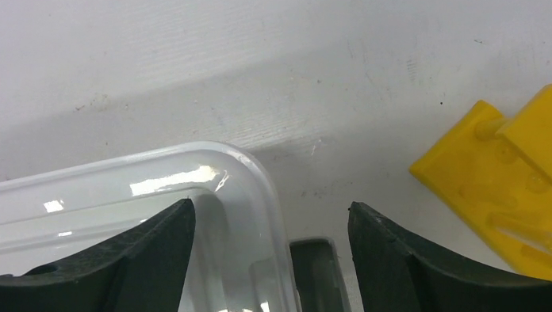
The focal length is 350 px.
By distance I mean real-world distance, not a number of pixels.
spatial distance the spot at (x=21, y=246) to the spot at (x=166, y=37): 212 millimeters
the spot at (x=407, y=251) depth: 88 millimeters
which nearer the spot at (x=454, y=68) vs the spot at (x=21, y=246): the spot at (x=21, y=246)
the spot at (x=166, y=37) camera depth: 309 millimeters
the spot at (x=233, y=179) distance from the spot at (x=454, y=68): 223 millimeters
